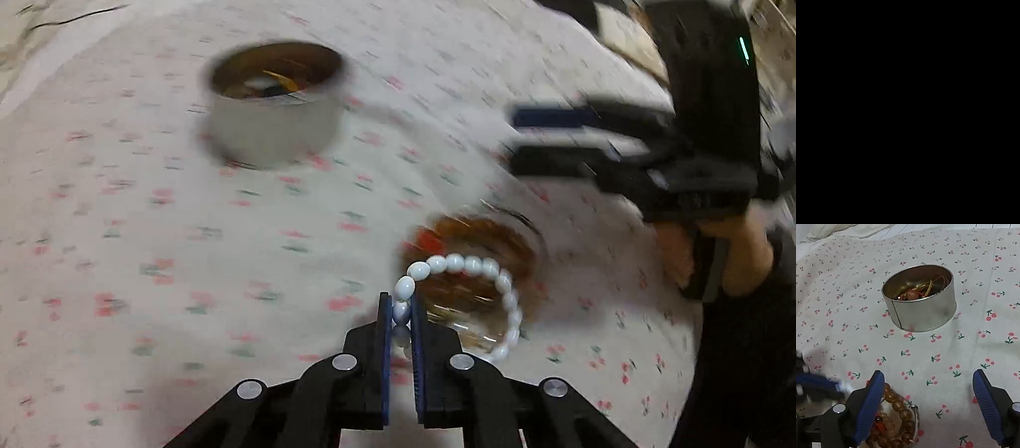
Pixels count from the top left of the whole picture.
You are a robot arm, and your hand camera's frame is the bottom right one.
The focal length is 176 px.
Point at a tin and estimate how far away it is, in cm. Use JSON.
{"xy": [921, 307], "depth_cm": 20.0}
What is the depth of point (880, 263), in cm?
37.8
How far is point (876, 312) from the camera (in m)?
0.27
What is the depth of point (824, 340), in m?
0.26
